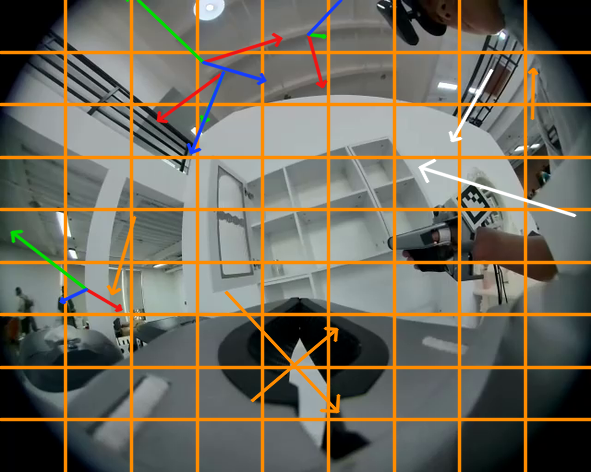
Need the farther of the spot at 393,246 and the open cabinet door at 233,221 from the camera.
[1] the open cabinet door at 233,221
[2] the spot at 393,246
1

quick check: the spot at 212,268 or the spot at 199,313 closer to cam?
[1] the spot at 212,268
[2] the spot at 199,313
1

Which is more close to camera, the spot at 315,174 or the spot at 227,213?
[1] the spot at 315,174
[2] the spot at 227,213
2

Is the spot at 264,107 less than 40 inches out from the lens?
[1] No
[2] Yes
1

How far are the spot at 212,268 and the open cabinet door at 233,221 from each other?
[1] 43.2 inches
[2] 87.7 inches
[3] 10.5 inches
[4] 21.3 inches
3

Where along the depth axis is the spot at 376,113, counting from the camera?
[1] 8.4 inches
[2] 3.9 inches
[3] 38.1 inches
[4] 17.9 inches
3

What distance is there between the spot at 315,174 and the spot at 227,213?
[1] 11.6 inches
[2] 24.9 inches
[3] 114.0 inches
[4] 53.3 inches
2

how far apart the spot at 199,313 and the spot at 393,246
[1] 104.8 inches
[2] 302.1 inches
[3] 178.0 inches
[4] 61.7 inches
4

